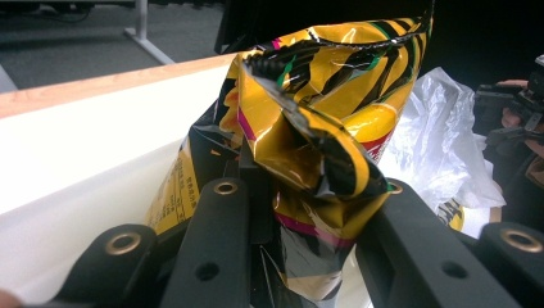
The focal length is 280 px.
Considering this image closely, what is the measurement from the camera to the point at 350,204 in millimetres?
69

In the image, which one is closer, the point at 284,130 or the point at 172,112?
the point at 284,130

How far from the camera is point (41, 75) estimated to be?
1.273 metres

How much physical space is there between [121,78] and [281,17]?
1.279 meters

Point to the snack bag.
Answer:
(321,116)

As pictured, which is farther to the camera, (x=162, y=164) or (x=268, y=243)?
(x=162, y=164)

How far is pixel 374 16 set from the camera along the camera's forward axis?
1.146m

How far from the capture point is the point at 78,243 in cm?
22.0

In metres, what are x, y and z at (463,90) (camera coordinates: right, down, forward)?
(0.197, -0.066, 0.284)

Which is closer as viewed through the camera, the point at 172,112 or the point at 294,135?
the point at 294,135

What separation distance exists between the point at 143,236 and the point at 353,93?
0.072 m

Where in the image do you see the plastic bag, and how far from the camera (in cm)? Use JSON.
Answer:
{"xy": [443, 148], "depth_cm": 27.6}

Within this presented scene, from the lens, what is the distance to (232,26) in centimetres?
151.4

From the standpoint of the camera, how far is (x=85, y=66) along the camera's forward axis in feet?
4.649

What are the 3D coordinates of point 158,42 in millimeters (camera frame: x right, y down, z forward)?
(-734, -718, 1790)

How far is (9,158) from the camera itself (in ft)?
0.870

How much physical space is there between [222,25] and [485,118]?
139.1 centimetres

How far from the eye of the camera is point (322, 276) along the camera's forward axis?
82 mm

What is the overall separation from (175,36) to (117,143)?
6.146 feet
